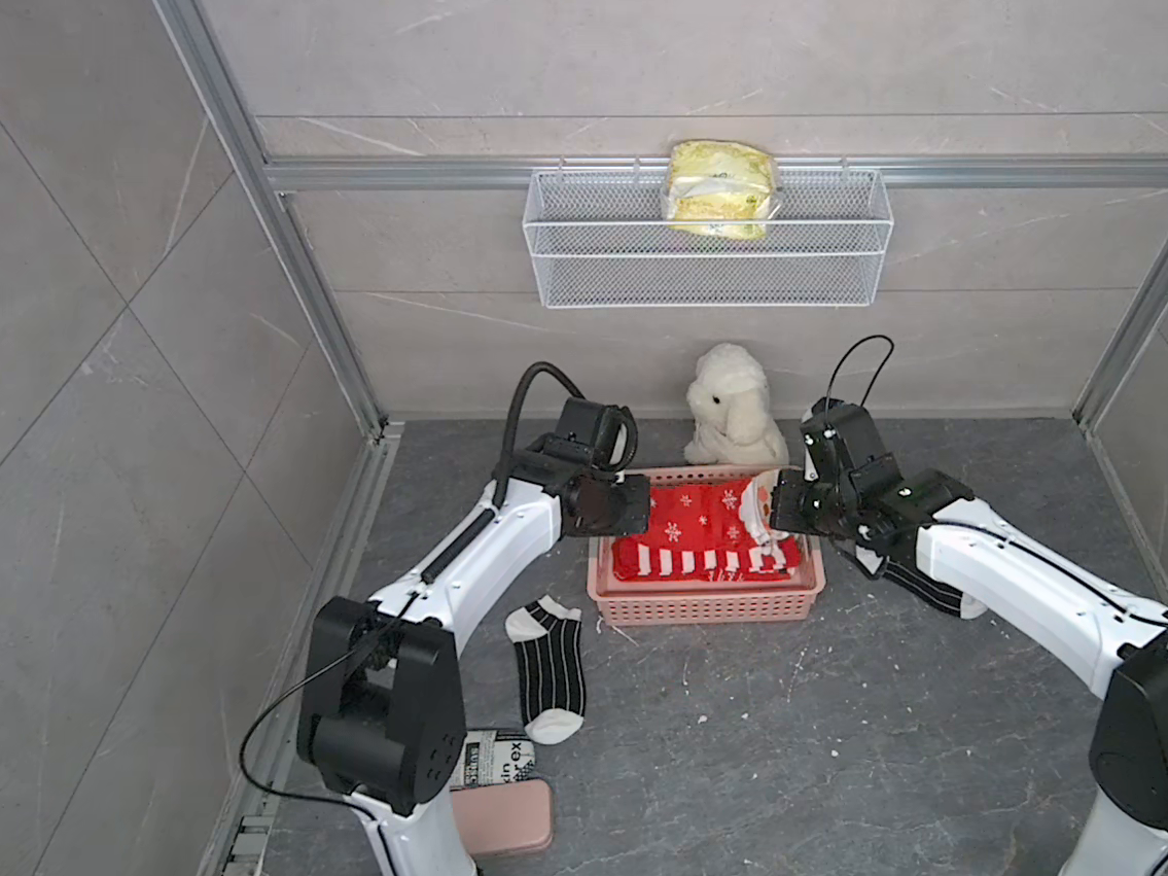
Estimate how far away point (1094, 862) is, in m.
0.596
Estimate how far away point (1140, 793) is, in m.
0.492
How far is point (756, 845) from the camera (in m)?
0.818
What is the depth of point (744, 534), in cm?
91.5
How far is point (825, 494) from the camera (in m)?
0.753
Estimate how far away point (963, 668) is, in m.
0.953
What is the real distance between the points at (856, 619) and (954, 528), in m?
0.425
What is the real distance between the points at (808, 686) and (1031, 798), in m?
0.276
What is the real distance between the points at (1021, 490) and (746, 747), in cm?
58.5
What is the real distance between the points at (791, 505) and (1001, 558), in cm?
26.5
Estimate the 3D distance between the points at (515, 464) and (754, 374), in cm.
42.9
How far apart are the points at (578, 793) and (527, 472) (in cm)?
41.1
